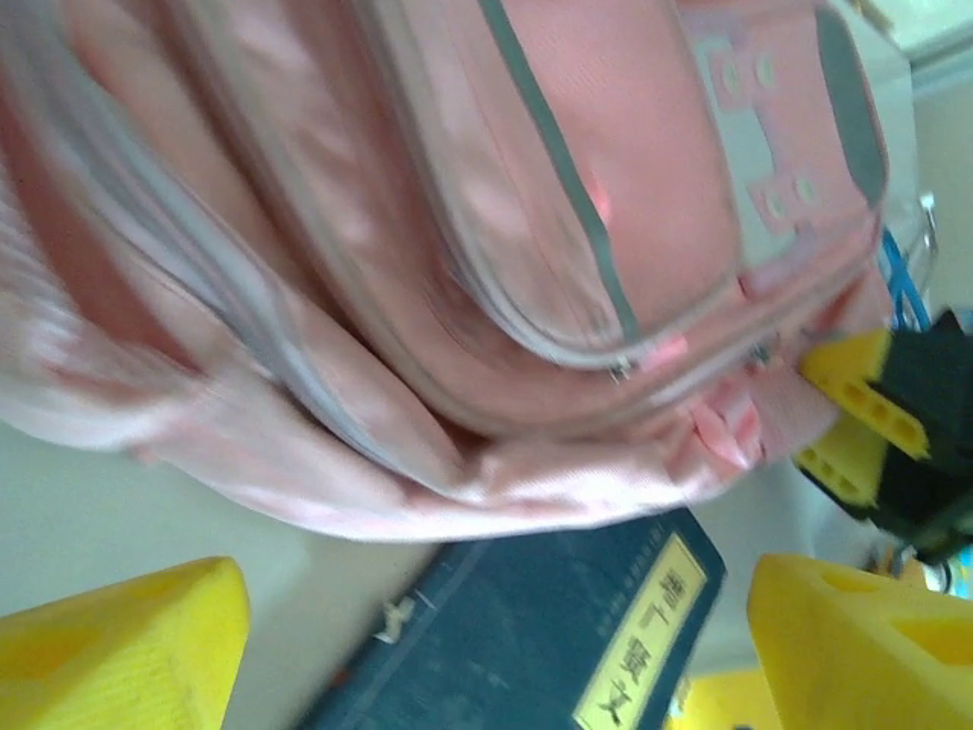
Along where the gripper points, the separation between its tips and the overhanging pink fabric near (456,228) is 6.6 centimetres.
